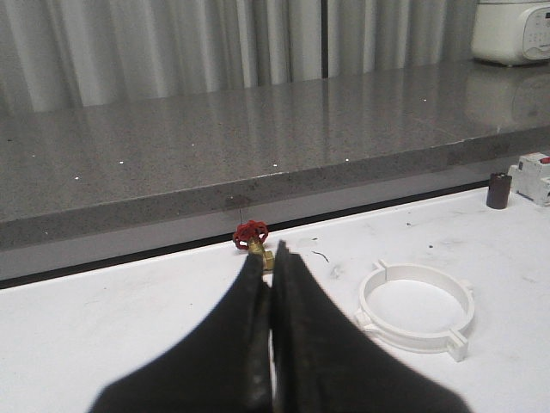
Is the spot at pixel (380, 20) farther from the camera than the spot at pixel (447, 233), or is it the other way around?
the spot at pixel (380, 20)
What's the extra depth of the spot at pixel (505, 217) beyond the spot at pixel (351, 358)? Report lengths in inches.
22.5 in
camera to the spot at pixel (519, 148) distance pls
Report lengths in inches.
28.1 in
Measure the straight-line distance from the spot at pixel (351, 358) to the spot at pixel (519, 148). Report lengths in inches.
30.0 in
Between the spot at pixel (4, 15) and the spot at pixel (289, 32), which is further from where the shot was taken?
the spot at pixel (289, 32)
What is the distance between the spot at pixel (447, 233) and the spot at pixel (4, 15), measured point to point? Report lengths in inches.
42.0 in
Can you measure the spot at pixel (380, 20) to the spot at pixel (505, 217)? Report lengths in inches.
34.4 in
